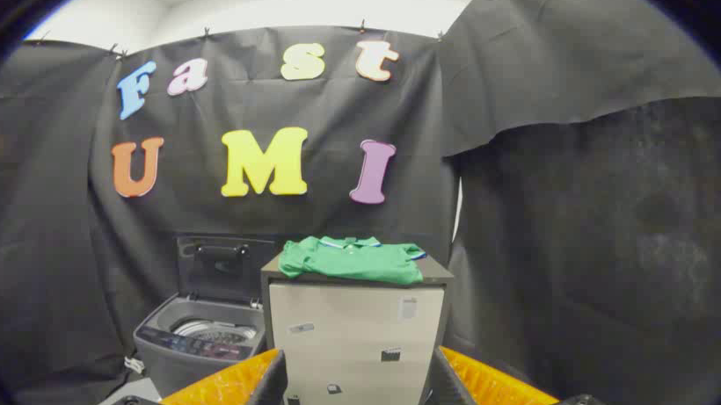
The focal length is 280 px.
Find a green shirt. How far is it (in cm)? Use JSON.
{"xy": [352, 257], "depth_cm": 62.8}
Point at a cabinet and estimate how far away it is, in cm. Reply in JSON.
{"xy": [355, 362], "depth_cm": 58.2}
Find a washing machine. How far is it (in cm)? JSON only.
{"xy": [200, 343], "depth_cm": 59.1}
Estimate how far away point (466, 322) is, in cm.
106.7
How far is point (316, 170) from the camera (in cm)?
107.7
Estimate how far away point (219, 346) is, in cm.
59.7
